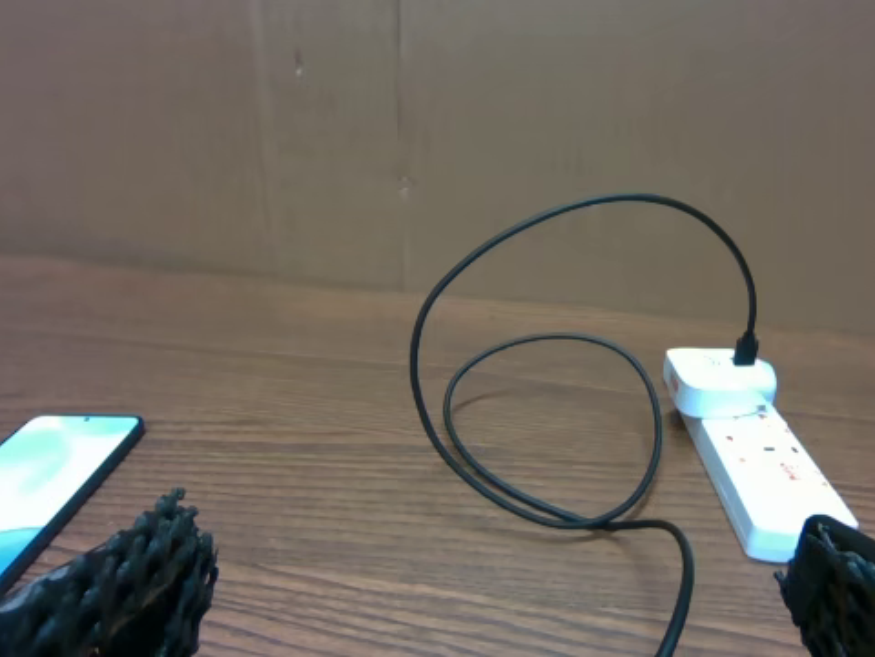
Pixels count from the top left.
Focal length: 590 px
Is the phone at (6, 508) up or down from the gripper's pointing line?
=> down
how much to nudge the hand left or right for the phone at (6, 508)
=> left: 27.8 centimeters
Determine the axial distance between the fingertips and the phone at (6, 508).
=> 17.8 centimeters
